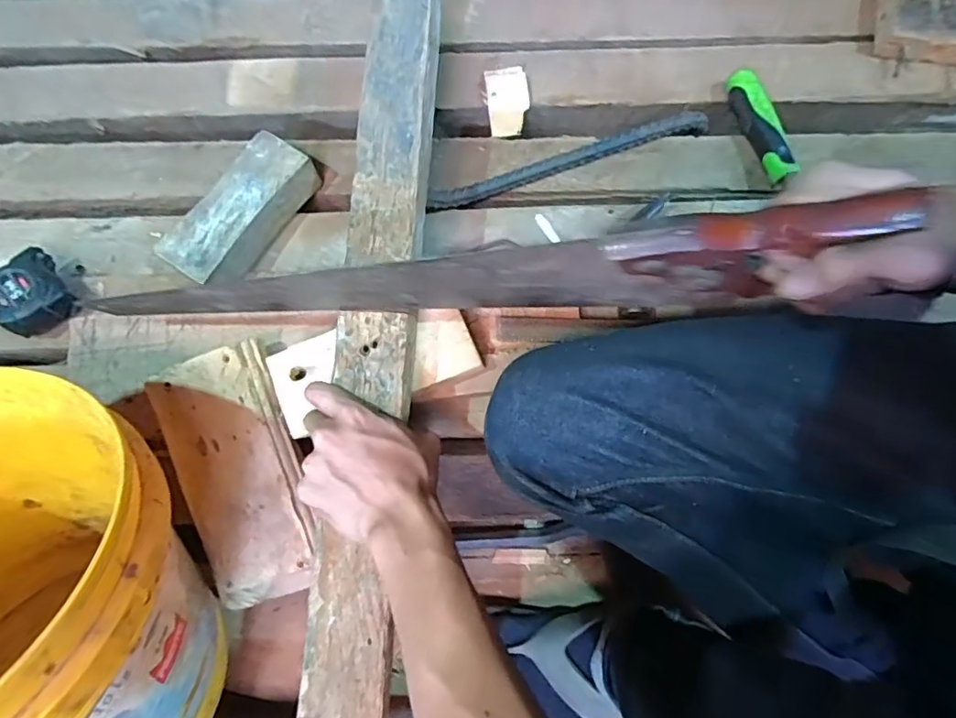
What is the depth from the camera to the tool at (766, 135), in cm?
54.8
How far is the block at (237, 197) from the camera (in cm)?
54.1
